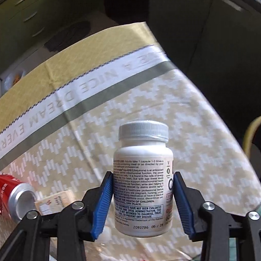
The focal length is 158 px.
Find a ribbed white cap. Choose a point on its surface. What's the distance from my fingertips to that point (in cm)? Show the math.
Where the fingertips would meet: at (142, 178), depth: about 13.1 cm
Ribbed white cap: at (144, 131), depth: about 10.8 cm
Ahead = object depth - fingertip depth = 10.8 - 13.1 = -2.3 cm
Right of the fingertips: about 0.1 cm
Down from the fingertips: about -3.9 cm
Total distance = sqrt(ahead^2 + right^2 + down^2) = sqrt((-2.3)^2 + 0.1^2 + (-3.9)^2) = 4.5 cm
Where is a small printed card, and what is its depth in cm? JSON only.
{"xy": [55, 199], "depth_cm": 17.9}
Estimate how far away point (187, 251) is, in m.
0.18
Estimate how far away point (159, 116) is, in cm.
23.1
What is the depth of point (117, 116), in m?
0.23
